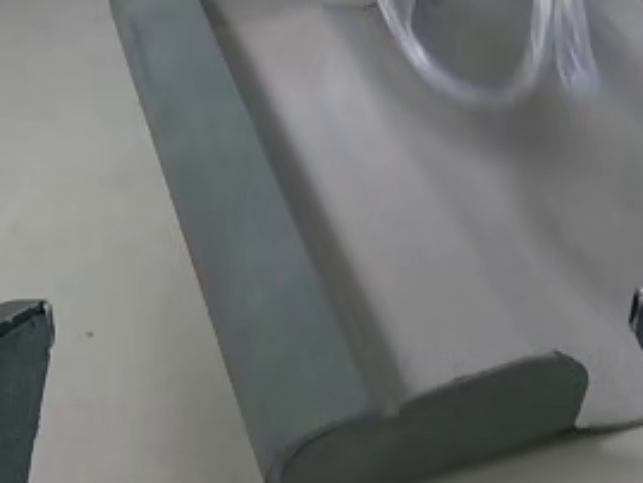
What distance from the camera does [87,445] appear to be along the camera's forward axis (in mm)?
164

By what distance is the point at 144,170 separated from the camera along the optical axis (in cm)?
21.3

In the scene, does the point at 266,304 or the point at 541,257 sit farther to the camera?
the point at 541,257

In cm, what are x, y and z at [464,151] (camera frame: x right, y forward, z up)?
(3.2, 22.1, 2.1)

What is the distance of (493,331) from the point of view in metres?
0.187

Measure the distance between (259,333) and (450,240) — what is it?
2.34 inches

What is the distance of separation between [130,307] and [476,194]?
81 mm

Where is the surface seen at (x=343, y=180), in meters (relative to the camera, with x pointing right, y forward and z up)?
(0.004, 0.213, 0.014)

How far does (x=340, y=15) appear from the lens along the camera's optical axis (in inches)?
9.95

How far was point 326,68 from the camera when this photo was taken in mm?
238

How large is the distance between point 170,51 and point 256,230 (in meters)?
0.054

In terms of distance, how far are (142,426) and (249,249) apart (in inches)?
1.47

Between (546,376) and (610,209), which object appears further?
(610,209)

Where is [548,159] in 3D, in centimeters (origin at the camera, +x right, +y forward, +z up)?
(5.0, 21.6, 1.8)

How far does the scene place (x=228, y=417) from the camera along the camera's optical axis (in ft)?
0.559

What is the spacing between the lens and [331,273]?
0.631 feet

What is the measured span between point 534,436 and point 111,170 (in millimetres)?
108

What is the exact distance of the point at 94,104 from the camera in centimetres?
22.8

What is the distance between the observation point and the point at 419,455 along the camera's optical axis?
159 millimetres

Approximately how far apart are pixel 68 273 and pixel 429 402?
0.271 feet
